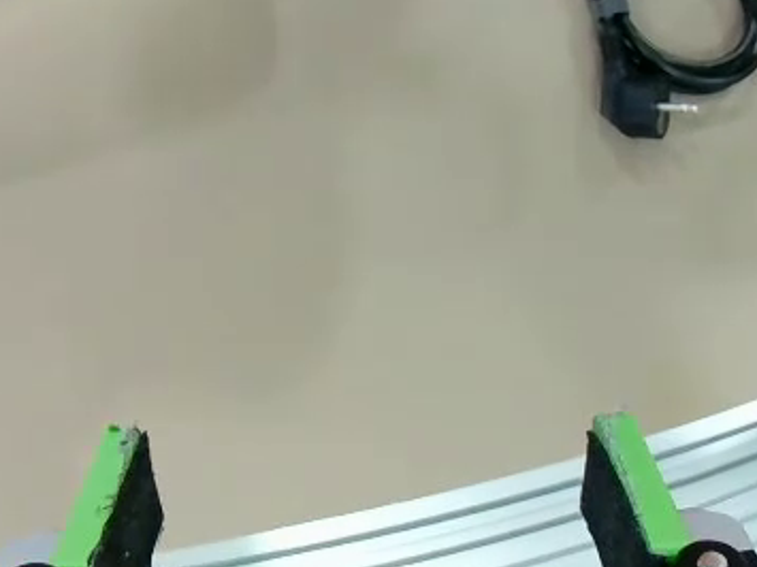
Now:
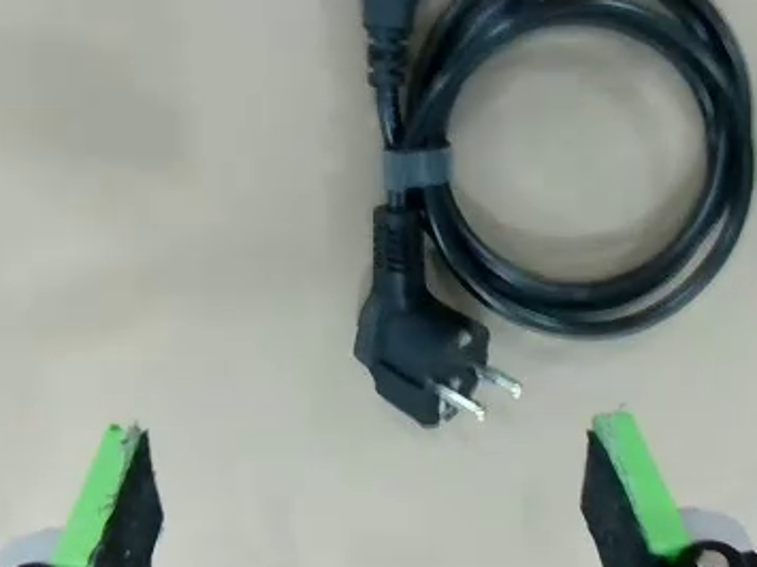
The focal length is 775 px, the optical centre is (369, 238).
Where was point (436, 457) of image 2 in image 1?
[649, 192]
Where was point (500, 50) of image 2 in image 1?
out of view
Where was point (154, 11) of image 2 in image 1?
out of view
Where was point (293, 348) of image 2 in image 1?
[561, 126]
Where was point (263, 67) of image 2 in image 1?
out of view
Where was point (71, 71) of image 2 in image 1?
out of view
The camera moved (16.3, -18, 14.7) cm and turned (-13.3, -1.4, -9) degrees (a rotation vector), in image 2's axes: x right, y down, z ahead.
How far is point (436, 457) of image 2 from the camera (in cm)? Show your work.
In image 1: (649, 192)
Lens distortion: too large to triangulate
Estimated depth ~ 27.5 cm
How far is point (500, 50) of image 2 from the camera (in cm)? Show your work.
In image 1: out of view, so can't triangulate
Estimated depth ~ 23.0 cm
